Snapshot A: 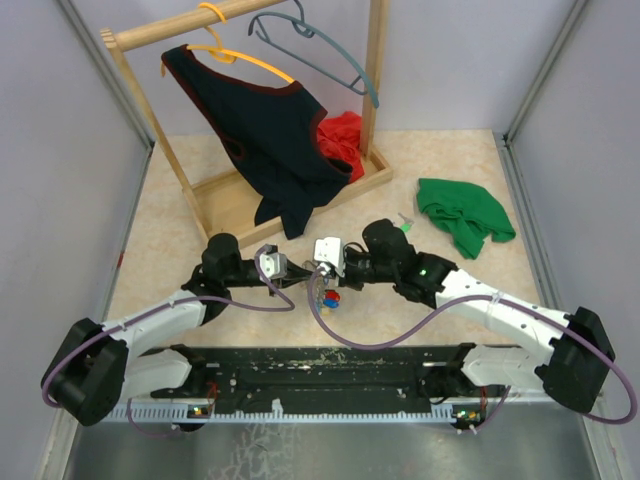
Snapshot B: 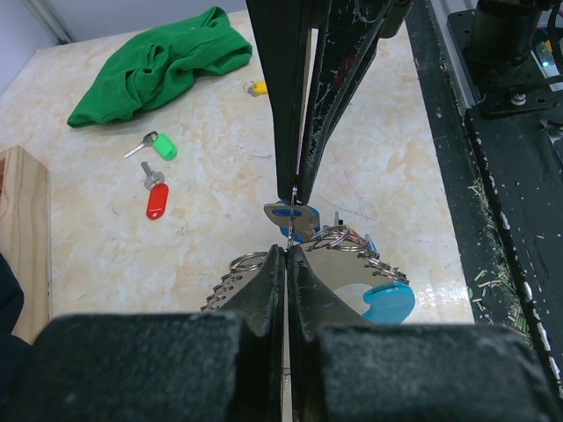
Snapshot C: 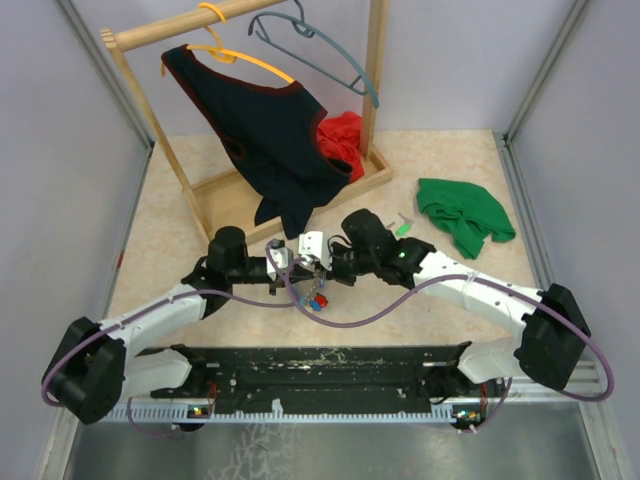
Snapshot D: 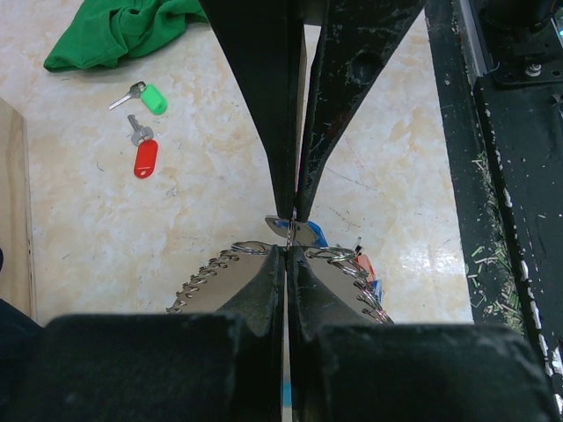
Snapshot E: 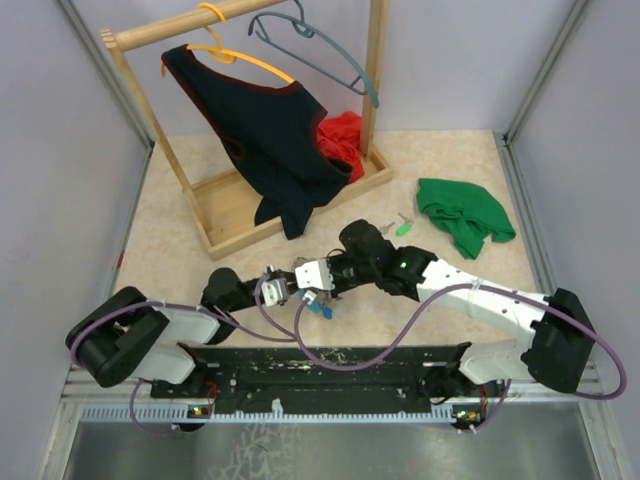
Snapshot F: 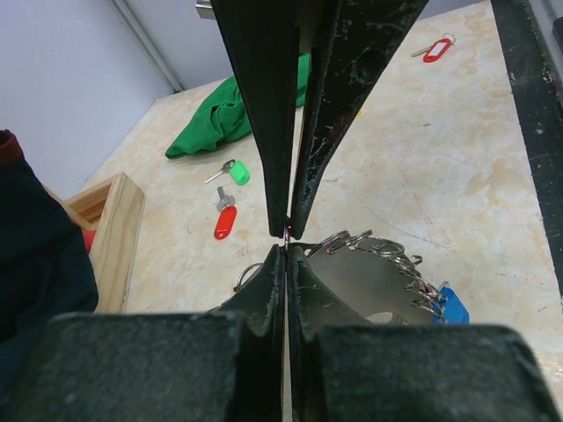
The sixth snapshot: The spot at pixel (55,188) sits 62 centimetres from the camera.
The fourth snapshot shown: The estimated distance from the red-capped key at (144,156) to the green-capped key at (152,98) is 8 centimetres.
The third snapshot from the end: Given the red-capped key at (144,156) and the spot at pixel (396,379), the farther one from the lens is the red-capped key at (144,156).
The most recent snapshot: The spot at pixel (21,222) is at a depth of 31 centimetres.
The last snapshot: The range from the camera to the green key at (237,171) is 46 centimetres.
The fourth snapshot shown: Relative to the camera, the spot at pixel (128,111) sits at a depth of 41 centimetres.
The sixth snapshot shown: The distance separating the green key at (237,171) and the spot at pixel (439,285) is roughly 29 centimetres.
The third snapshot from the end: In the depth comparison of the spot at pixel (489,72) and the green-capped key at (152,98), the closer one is the spot at pixel (489,72).
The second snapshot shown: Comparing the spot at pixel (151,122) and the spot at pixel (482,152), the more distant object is the spot at pixel (151,122).
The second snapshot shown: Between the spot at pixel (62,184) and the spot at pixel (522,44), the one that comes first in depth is the spot at pixel (522,44).
